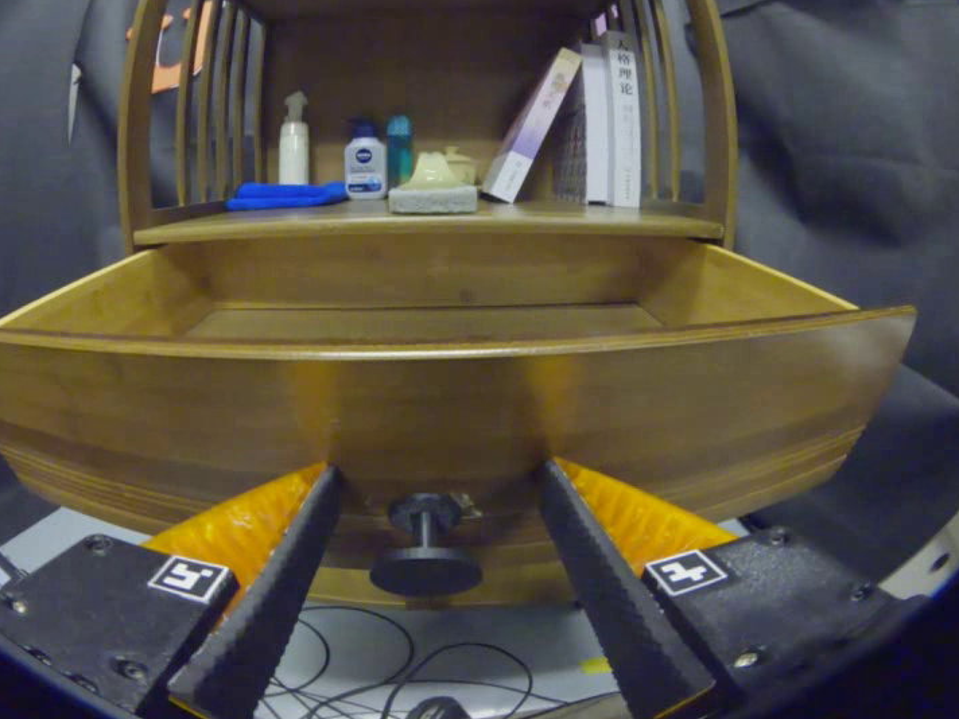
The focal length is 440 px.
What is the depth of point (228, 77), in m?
0.46
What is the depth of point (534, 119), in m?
0.46
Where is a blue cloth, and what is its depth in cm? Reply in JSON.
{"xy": [256, 195], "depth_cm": 50.5}
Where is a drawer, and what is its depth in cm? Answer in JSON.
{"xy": [423, 357], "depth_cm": 12.1}
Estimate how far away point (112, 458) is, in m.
0.14
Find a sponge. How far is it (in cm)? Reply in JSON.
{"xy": [430, 198], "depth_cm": 33.2}
